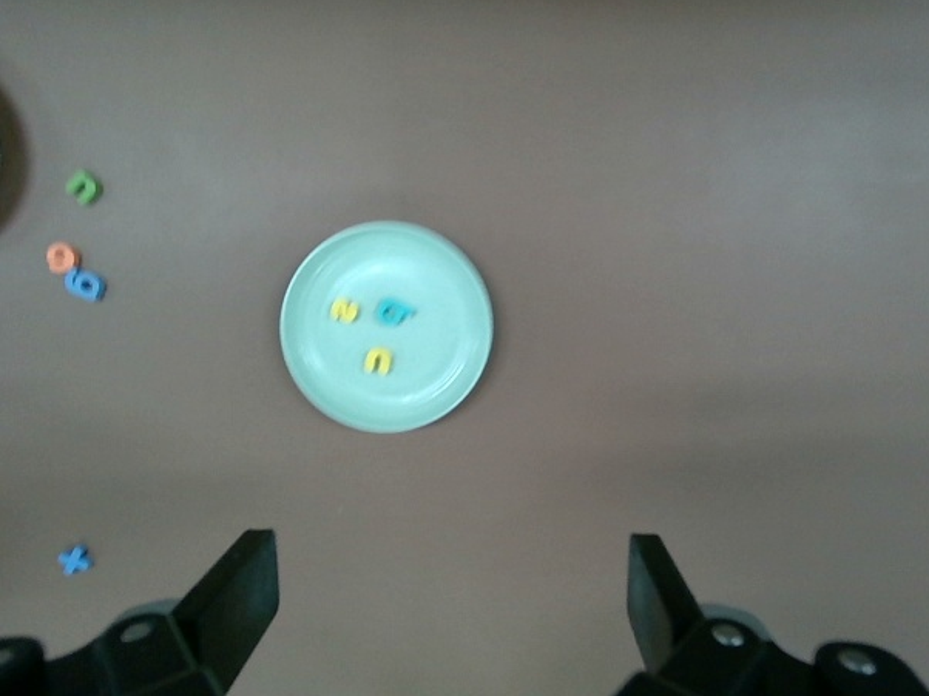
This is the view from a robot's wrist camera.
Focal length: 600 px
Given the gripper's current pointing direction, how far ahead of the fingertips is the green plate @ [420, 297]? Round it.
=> 43 cm along the approach axis.
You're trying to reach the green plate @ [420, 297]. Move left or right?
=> Should be left.
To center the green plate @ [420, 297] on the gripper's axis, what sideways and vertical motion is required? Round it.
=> It's 6 cm to the left and 4 cm up.
